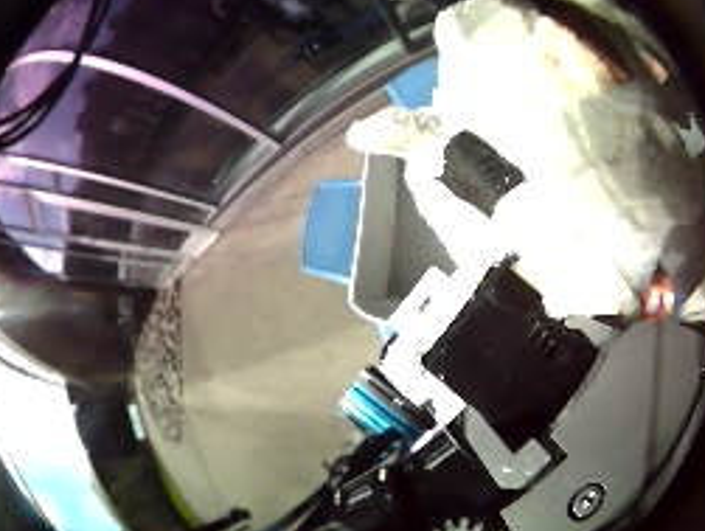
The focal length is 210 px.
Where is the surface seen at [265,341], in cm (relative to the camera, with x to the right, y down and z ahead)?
(-78.7, 69.6, 179.6)

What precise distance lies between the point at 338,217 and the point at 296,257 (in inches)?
32.88

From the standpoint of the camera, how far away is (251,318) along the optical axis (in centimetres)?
193.0

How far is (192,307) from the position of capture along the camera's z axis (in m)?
2.79

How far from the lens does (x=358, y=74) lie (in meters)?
1.17

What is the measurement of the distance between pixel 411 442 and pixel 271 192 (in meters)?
2.13

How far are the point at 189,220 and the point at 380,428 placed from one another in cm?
272.2

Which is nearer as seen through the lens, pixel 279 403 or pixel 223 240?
pixel 279 403

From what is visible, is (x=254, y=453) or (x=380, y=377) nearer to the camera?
(x=380, y=377)

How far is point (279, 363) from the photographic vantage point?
1.68m

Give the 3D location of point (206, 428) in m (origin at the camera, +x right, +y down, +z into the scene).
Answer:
(-2.388, 2.737, 2.496)

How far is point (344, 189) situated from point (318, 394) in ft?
4.68

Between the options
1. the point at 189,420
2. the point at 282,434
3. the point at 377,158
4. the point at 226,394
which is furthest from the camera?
the point at 189,420

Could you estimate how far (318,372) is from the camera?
1.47 metres

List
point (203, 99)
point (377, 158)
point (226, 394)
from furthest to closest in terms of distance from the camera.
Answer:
point (226, 394) > point (203, 99) > point (377, 158)

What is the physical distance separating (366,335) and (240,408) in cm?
194.3

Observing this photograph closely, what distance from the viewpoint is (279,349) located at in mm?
1692

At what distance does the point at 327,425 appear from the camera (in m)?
1.38

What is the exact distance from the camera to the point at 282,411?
5.327 feet

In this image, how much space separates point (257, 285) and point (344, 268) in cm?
133.7

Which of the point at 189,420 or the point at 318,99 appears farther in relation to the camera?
the point at 189,420

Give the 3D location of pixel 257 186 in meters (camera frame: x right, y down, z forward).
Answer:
(-0.931, -0.777, 1.910)

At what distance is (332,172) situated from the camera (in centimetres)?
155.6
